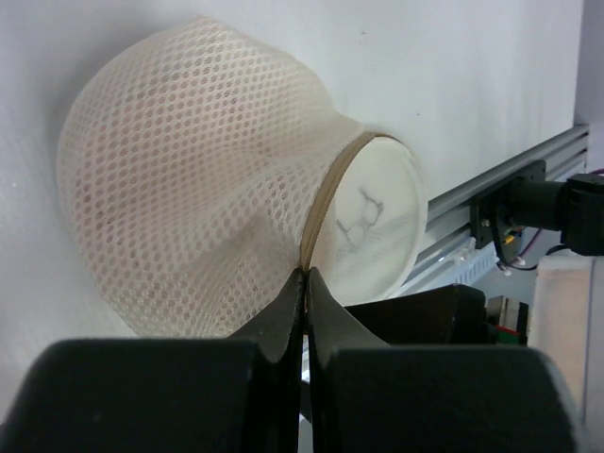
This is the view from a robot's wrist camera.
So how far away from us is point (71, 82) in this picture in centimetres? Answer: roughly 18.3cm
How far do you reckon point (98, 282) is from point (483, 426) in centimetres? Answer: roughly 17.7cm
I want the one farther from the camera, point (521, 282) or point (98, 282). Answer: point (521, 282)
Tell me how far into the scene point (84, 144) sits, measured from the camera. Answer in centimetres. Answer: roughly 17.4cm
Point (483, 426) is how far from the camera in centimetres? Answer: roughly 3.0cm
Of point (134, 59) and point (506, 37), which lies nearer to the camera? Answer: point (134, 59)
